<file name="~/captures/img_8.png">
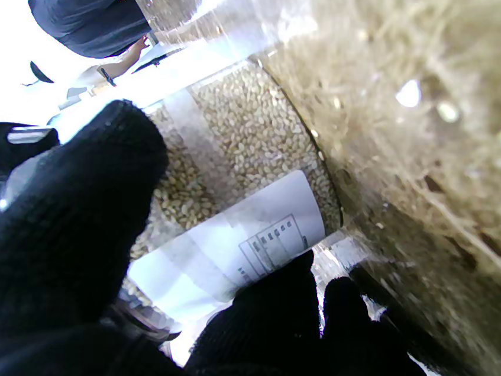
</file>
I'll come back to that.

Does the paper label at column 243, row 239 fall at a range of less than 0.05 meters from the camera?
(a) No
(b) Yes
a
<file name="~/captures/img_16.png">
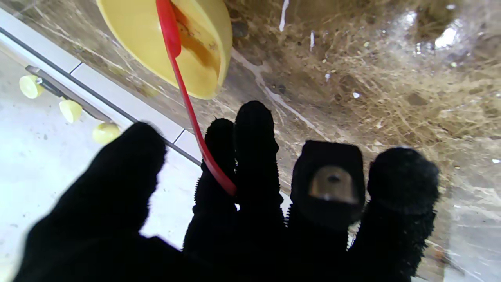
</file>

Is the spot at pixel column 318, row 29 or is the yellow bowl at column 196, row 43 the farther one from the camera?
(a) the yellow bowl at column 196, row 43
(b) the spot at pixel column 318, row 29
a
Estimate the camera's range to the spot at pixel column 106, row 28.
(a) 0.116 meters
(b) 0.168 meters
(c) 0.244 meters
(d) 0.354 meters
c
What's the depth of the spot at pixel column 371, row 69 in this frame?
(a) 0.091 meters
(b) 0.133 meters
b
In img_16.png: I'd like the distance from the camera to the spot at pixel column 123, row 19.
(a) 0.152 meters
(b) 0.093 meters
a
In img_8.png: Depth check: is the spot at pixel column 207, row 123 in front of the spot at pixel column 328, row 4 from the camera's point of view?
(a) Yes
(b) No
b
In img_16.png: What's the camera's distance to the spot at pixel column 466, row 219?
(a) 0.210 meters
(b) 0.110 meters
a
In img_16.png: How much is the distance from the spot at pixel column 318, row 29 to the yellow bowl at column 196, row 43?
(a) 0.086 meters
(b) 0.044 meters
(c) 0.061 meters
a
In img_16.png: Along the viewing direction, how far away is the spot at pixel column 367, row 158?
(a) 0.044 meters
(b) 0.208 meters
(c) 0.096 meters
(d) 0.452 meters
b
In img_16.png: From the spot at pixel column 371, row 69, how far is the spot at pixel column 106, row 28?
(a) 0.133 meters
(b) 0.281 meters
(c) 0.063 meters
b
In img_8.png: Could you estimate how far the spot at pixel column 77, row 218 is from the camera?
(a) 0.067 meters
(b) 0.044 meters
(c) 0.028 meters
a
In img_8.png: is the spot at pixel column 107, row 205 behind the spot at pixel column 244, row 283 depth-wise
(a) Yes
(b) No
b
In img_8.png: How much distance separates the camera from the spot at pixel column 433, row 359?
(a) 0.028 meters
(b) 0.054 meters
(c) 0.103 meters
c
